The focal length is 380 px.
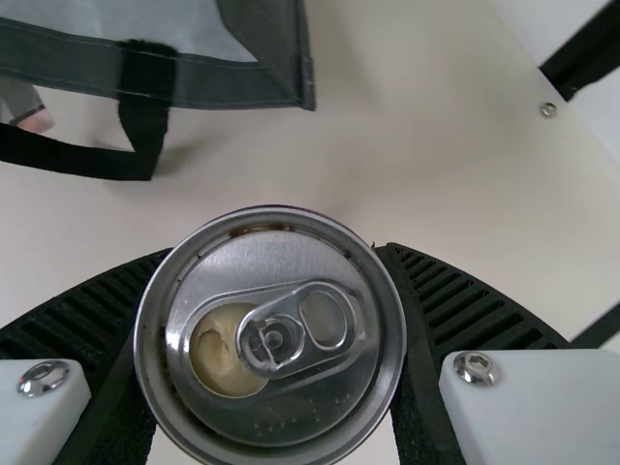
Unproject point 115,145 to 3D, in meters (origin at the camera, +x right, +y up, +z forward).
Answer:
(-0.159, 0.070, 0.308)

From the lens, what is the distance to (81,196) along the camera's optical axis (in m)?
0.30

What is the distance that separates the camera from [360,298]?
81 mm

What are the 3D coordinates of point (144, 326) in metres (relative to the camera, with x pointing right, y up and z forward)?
(-0.034, -0.019, 0.077)

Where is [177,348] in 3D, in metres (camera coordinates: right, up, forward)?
(-0.028, -0.024, 0.079)

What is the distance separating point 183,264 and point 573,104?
0.37m

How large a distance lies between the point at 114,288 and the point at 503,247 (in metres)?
0.30

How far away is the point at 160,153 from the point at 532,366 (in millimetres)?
295

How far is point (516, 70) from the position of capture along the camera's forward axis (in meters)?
0.33

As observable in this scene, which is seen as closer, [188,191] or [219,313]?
[219,313]

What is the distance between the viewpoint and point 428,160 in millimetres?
316

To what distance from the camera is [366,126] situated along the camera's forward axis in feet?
1.05

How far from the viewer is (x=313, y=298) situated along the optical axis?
0.08 meters

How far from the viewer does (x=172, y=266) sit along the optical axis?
0.08 metres

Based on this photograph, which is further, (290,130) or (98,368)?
(290,130)

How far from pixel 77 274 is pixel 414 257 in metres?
0.29

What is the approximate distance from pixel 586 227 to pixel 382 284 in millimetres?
315

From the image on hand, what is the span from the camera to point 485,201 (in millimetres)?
313

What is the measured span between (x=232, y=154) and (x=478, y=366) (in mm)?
278

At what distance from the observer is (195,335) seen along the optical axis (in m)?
0.08
